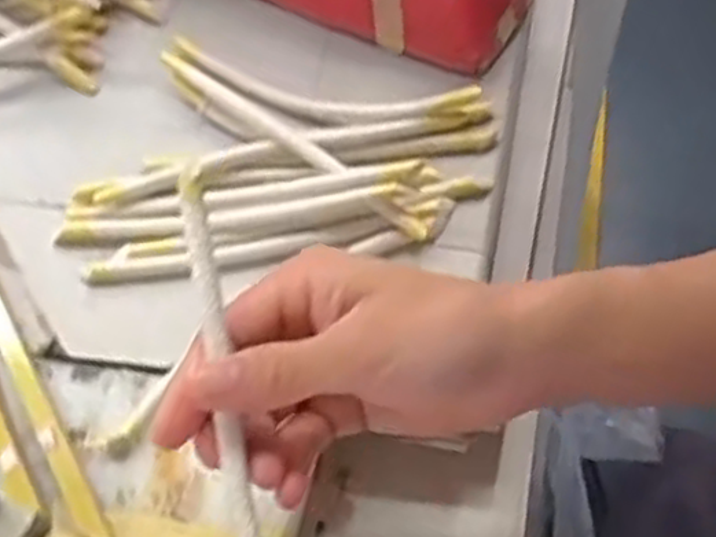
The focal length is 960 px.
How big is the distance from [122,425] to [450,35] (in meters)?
0.259

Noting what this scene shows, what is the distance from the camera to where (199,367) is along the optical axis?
0.339 metres

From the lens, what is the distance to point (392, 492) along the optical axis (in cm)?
48.7

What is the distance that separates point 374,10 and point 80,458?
0.272m

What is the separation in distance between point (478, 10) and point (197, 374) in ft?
0.887

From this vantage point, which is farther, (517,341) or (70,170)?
(70,170)

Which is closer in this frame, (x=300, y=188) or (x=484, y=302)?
(x=484, y=302)

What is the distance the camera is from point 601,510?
0.705m

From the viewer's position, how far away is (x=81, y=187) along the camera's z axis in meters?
0.523

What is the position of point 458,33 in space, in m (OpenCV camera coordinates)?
(0.055, -0.127, 0.514)

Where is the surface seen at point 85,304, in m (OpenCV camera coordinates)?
(-0.134, 0.018, 0.496)

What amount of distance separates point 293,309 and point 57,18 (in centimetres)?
29.8

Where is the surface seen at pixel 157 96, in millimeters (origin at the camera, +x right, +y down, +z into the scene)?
(-111, -97, 552)

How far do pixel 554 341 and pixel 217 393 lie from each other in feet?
0.416

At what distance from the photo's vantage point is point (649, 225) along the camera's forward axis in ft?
6.667

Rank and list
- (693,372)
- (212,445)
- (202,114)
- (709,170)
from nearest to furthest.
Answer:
(212,445) → (693,372) → (202,114) → (709,170)

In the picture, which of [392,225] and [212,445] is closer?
[212,445]

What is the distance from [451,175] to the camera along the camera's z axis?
19.23 inches

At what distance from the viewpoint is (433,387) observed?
34.5 centimetres

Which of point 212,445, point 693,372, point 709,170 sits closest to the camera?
point 212,445

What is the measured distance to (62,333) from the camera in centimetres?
48.8

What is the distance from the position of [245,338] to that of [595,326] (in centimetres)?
13.5

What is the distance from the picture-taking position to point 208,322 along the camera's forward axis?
355 millimetres
